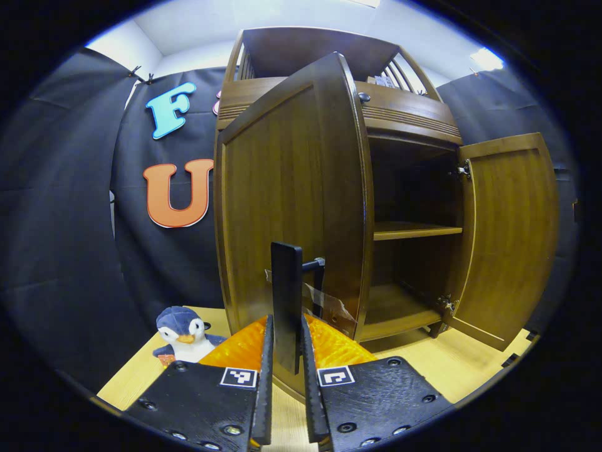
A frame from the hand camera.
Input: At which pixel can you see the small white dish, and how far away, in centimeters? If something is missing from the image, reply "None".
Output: None
